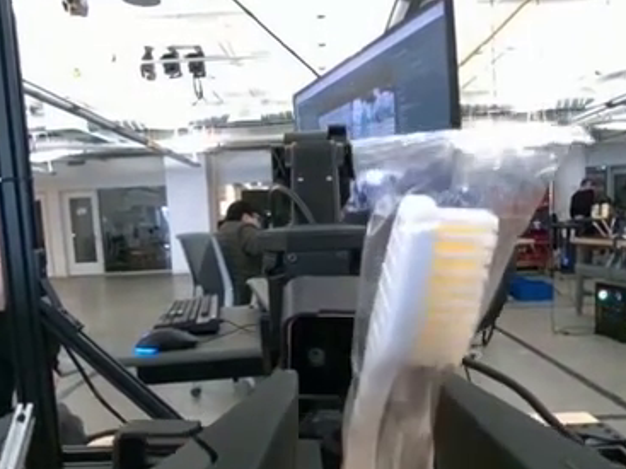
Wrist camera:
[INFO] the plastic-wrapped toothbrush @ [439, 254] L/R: right
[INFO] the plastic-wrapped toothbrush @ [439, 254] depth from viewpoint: 9.4 centimetres
